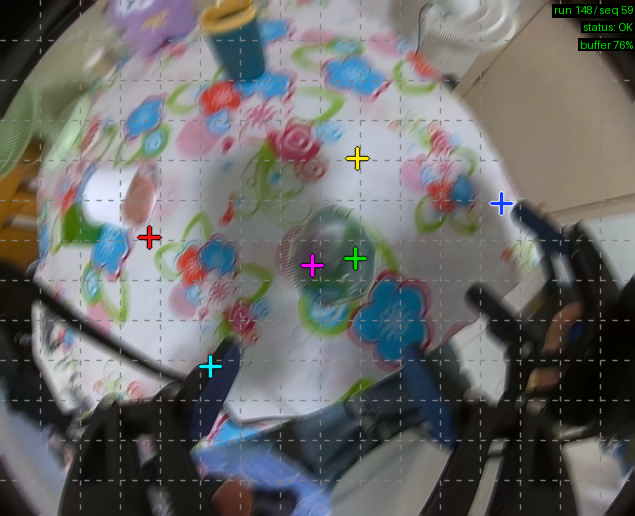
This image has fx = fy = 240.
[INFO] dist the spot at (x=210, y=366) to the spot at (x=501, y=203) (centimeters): 32.6
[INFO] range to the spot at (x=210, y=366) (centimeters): 8.7
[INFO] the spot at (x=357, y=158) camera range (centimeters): 22.2
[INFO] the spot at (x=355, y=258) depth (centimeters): 15.6
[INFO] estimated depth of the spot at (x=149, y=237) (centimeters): 22.0
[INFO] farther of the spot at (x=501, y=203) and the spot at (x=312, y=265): spot at (x=501, y=203)
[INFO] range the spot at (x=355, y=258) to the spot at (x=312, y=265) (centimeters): 2.8
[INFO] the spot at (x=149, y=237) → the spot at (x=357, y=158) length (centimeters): 23.8
